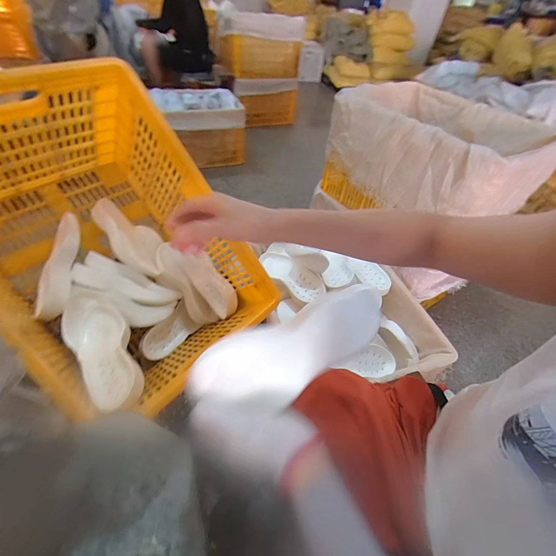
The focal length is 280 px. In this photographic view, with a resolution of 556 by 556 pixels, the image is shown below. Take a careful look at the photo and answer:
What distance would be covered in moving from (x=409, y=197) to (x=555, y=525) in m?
0.890

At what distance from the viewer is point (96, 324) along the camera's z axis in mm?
703

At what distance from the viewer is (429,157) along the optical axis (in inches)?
32.87

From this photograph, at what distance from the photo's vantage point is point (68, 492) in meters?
0.487

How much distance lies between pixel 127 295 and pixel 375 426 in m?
0.693

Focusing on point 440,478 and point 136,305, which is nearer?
point 440,478

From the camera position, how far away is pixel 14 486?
445mm

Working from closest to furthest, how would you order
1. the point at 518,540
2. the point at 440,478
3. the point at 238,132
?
the point at 518,540 → the point at 440,478 → the point at 238,132

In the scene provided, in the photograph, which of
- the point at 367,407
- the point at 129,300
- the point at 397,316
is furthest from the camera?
the point at 397,316

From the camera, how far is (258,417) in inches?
13.76

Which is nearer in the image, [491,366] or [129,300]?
[129,300]

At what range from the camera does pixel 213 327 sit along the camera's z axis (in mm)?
845

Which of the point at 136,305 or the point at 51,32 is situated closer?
the point at 136,305

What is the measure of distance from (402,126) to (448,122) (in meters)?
0.516

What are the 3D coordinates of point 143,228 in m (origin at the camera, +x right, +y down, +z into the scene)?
(-0.441, -0.160, 0.916)

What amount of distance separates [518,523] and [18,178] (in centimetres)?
114.7

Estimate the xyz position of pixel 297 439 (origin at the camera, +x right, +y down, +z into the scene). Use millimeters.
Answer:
(23, 193, 335)

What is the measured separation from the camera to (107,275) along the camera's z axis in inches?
30.58

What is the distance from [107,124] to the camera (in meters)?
0.784

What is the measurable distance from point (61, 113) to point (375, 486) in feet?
3.126

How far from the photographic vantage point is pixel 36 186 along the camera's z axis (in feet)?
2.704

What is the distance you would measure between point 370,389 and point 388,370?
348 millimetres

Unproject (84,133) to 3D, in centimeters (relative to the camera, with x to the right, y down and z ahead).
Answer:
(-52.0, -38.8, 75.3)
